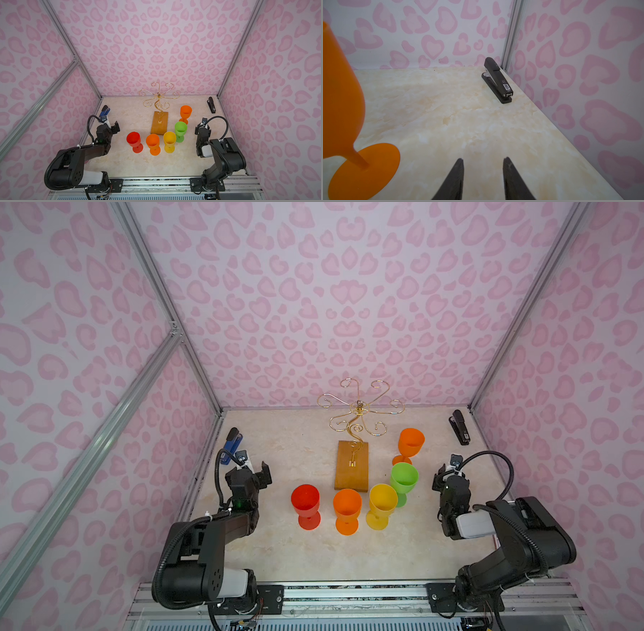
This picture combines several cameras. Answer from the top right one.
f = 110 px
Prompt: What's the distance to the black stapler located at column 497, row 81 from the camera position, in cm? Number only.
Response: 31

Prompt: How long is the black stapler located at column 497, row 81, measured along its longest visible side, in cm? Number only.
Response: 15

